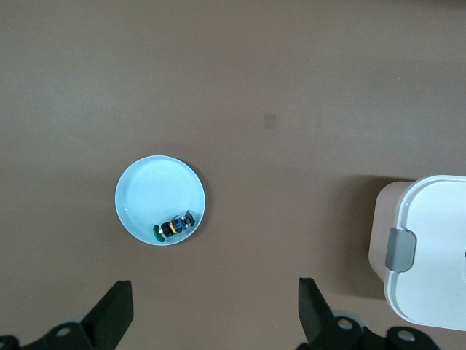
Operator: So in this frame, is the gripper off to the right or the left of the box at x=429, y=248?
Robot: Left.
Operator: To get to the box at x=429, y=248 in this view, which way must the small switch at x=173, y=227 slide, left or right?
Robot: Right.
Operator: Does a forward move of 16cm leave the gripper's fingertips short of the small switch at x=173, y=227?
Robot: Yes.
